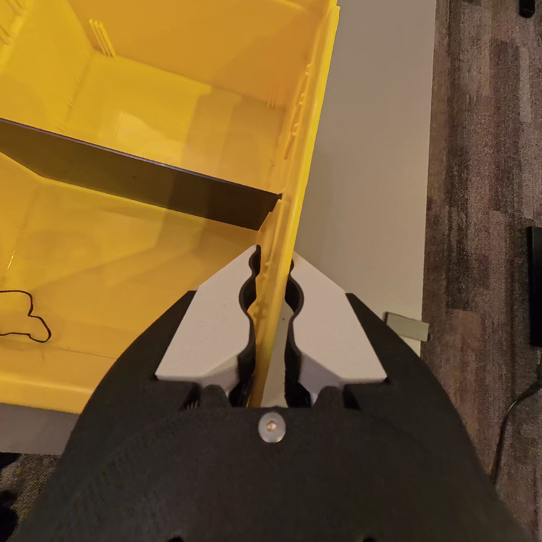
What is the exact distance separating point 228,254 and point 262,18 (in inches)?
6.76

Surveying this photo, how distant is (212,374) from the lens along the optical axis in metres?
0.064

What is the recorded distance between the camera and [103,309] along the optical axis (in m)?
0.181

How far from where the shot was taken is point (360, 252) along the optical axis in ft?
0.733

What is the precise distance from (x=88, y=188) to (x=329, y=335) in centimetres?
22.3

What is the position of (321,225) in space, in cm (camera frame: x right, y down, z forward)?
(4.9, -4.4, 22.1)

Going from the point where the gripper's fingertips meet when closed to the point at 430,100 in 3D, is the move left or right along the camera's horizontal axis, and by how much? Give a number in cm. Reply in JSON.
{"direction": "right", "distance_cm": 18.1}

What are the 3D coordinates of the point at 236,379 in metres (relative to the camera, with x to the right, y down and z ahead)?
(-0.011, 0.035, 0.072)

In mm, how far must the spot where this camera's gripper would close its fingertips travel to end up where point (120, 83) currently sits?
211

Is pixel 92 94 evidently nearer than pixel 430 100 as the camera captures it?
Yes

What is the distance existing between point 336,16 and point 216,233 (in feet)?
0.509

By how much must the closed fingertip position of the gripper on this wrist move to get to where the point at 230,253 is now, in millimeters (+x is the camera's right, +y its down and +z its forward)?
(-36, -1, 47)

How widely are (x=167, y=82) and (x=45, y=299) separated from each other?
0.214 m

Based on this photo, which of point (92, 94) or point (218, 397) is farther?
point (92, 94)

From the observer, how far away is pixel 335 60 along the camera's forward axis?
0.817 feet

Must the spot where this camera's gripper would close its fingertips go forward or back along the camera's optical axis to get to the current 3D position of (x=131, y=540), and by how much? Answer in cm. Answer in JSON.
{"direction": "back", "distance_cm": 11.7}

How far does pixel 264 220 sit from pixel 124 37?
19.8 cm

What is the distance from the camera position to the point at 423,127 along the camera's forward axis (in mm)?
252

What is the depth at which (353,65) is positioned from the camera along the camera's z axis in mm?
252

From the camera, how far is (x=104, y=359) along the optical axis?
17.2 cm

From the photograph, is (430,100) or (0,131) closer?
(0,131)

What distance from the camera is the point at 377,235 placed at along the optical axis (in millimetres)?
228

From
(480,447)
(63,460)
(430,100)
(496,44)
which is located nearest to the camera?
(63,460)

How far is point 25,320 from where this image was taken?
0.172 m

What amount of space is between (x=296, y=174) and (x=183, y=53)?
0.178m

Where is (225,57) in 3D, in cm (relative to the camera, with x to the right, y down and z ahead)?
(-3.8, -17.9, 19.1)

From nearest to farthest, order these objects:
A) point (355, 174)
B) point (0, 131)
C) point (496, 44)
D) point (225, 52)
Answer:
1. point (0, 131)
2. point (225, 52)
3. point (355, 174)
4. point (496, 44)
